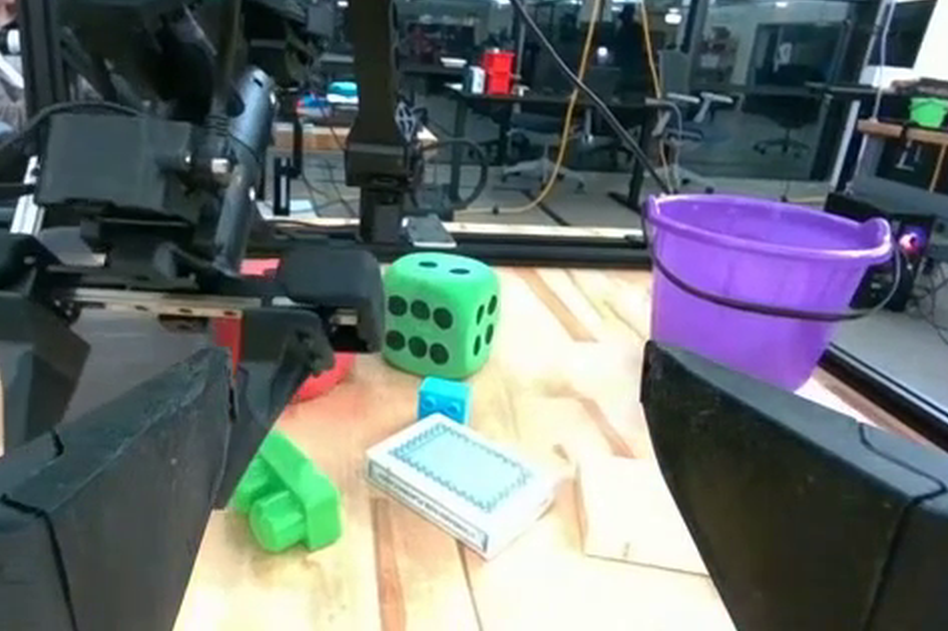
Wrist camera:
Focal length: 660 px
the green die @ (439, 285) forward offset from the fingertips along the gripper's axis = 0.35 m
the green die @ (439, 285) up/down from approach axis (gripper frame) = down: 0.13 m
